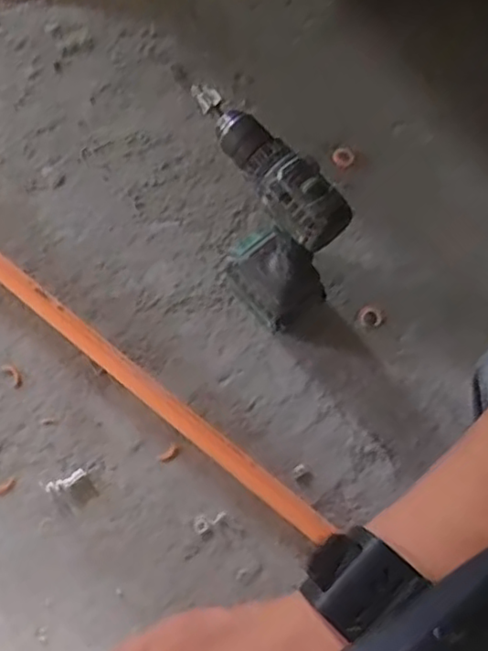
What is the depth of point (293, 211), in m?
0.668
